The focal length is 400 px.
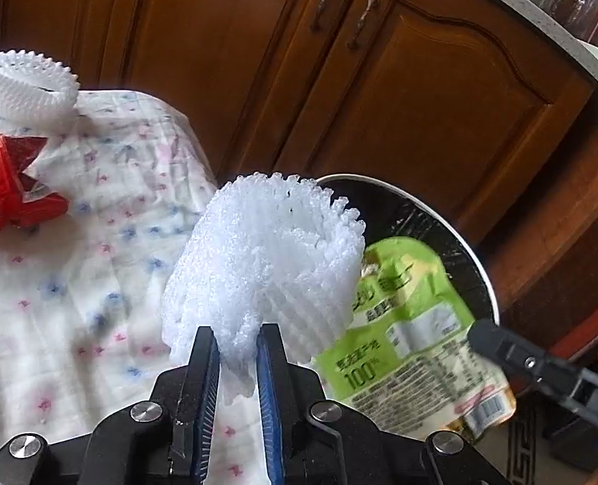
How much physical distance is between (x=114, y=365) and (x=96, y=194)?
0.410 ft

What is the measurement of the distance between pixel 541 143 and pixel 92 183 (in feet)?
2.296

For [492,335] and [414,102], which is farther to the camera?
[414,102]

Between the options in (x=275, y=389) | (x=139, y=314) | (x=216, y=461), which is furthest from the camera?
(x=139, y=314)

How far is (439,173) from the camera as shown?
0.708 meters

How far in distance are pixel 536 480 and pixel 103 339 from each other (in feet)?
3.921

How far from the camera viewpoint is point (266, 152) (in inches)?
30.62

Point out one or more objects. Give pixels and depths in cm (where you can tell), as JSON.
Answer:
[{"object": "bin", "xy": [458, 237]}, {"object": "red snack wrapper", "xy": [0, 190], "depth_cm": 17.4}, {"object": "pouch", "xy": [407, 328], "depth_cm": 19.4}, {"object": "white foam fruit net", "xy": [266, 256]}]

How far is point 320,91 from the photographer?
0.677 meters

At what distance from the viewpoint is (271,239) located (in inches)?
4.92

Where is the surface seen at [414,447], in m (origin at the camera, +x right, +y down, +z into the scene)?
(0.025, 0.042, 0.072)

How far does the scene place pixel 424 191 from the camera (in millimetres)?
739

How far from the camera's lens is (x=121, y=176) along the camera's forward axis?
0.265 m

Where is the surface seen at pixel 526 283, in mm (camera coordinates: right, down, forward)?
(425, 75, 650)

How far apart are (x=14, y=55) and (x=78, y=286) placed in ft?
0.661

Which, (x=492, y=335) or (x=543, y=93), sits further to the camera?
(x=543, y=93)

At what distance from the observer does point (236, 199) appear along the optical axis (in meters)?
0.135

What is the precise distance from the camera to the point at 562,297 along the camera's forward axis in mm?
539
